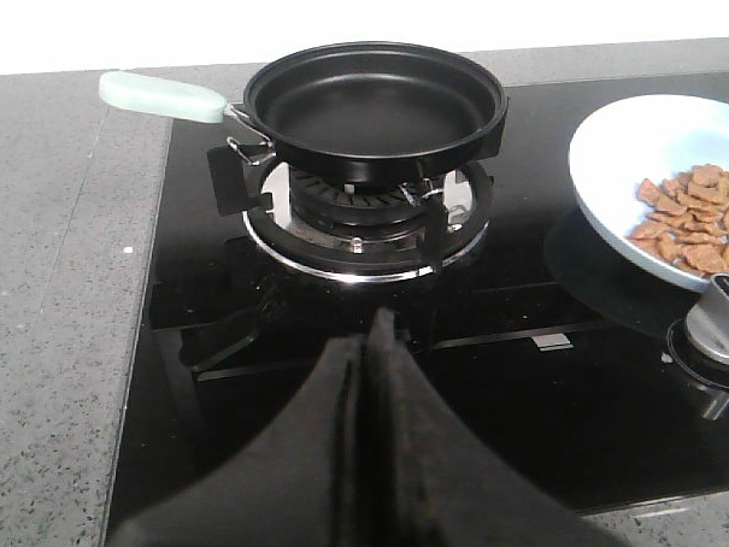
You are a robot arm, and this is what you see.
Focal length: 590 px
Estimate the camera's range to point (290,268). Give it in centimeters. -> 37.1 centimeters
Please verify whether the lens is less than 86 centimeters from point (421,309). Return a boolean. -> true
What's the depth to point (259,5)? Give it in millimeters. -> 585 millimeters
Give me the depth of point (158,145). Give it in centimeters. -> 49.4 centimeters
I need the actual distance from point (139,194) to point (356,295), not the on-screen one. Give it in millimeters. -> 197 millimeters
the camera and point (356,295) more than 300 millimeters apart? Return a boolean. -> true
